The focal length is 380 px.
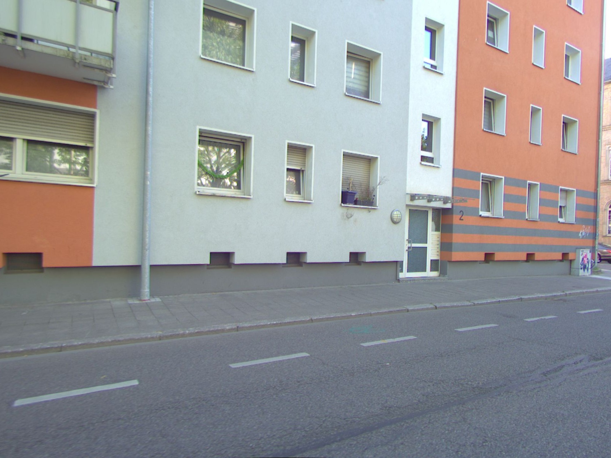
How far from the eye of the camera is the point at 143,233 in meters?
7.00

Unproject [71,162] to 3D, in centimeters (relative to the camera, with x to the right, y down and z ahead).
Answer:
(-441, -121, 691)

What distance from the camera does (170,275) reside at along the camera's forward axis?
7677 millimetres

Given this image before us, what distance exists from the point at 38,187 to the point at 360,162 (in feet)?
24.6

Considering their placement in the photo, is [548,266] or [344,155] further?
[548,266]

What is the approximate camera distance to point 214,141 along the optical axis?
28.6 feet

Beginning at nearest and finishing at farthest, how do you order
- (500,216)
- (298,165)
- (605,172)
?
(298,165), (500,216), (605,172)

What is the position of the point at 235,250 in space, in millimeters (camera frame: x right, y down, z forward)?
(-1549, 465, 8246)

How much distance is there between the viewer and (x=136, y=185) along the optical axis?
7.12 metres

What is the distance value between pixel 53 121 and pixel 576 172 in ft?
61.2

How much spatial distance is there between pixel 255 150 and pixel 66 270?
4399mm

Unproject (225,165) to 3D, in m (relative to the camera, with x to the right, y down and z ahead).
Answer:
(-1.85, -1.40, 8.59)

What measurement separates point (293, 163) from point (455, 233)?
20.0 feet

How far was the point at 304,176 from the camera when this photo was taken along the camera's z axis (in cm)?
939

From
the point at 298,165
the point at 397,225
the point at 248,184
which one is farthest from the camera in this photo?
the point at 397,225

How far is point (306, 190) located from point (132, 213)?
407 centimetres

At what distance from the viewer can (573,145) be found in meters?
16.1

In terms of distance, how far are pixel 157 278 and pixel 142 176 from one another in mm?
2005

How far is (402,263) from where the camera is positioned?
11.7 meters

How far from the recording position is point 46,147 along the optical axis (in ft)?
22.0

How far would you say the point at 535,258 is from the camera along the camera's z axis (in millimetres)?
15160

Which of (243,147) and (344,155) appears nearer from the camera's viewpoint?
(243,147)

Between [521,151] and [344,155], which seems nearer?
[344,155]
